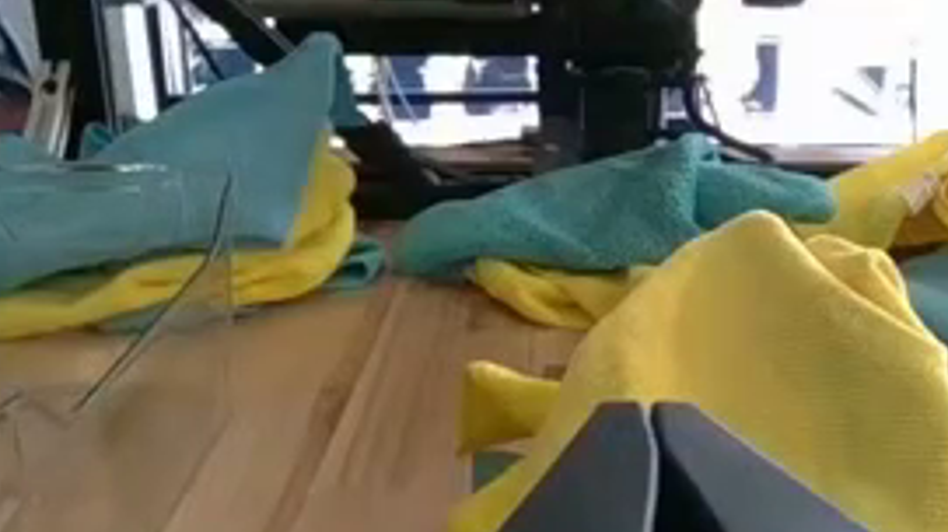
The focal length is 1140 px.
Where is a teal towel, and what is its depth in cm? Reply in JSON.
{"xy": [596, 218], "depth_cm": 63.9}
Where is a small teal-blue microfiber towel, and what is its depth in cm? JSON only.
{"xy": [29, 232], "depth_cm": 59.7}
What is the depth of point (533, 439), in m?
0.38
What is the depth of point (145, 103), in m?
0.79
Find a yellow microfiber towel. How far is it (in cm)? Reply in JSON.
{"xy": [767, 330], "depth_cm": 34.7}
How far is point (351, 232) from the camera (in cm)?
68.3
